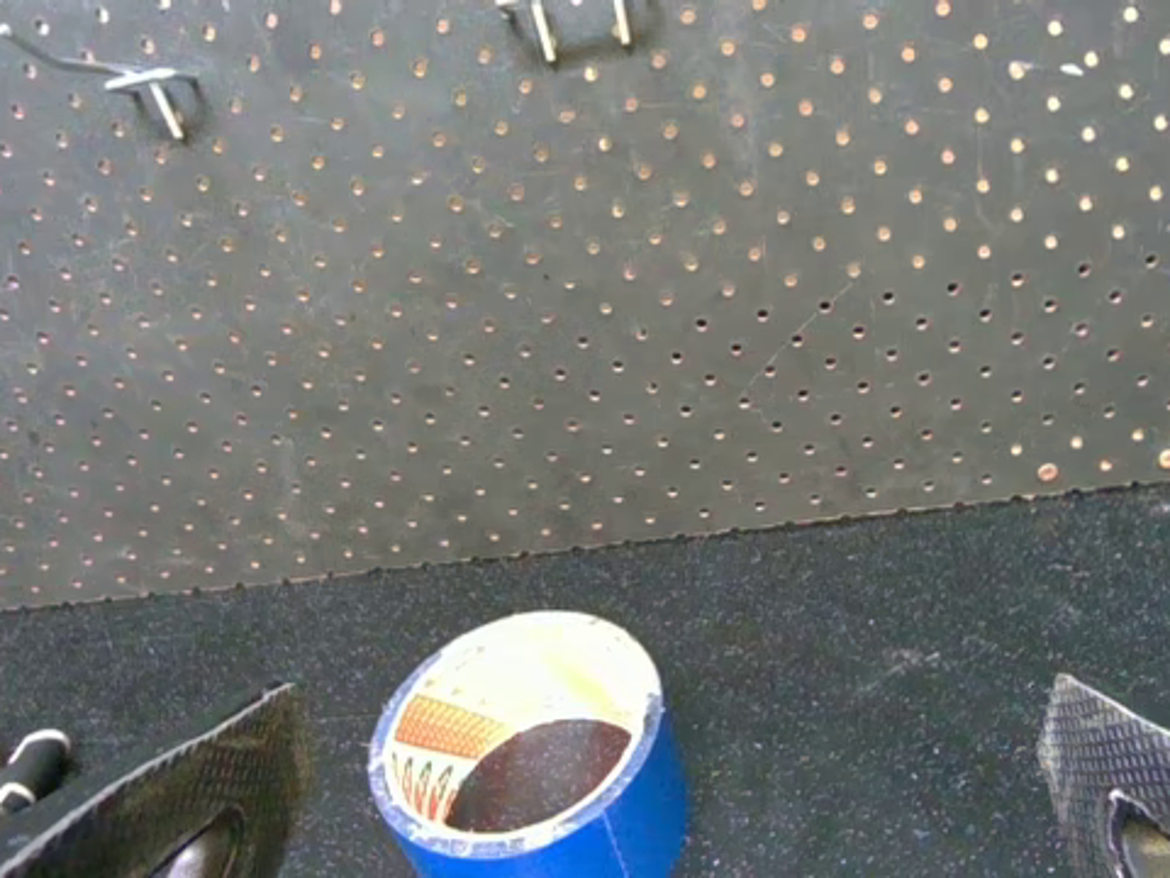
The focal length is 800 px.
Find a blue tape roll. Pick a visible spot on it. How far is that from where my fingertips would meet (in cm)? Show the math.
Where the fingertips would meet: at (678, 692), depth ≈ 9.9 cm
Blue tape roll: at (617, 837), depth ≈ 21.4 cm
Ahead = object depth − fingertip depth = 21.4 − 9.9 = 11.5 cm
Right of the fingertips ≈ -1.6 cm
Down from the fingertips ≈ 7.4 cm
Total distance = √(ahead² + right² + down²) = √(11.5² + (-1.6)² + 7.4²) = 13.8 cm
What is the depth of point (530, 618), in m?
0.271
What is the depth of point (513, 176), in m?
0.311
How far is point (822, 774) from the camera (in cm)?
25.8
